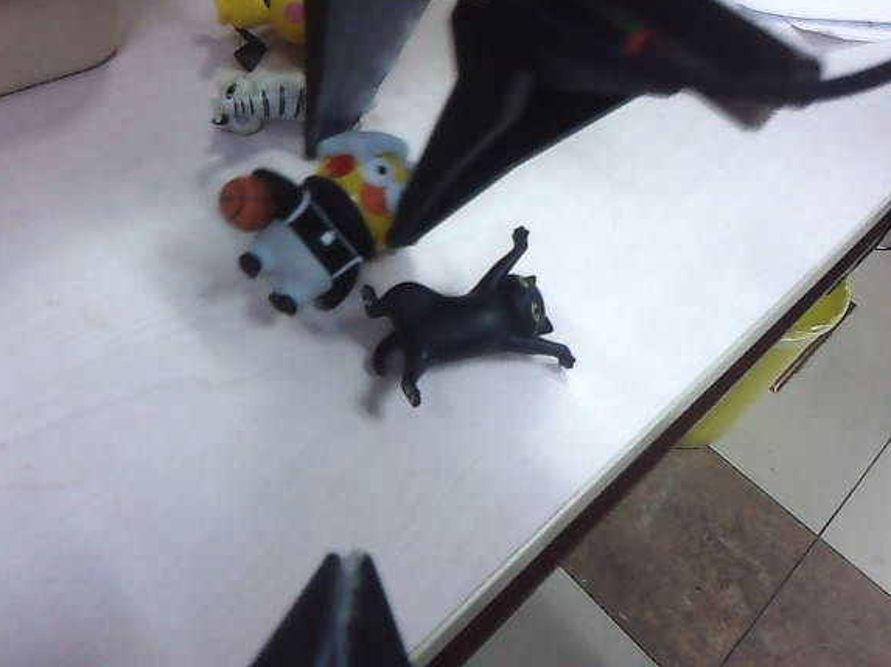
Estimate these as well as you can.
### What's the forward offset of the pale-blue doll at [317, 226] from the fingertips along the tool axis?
4.6 inches

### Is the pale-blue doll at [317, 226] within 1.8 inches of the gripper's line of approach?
Yes

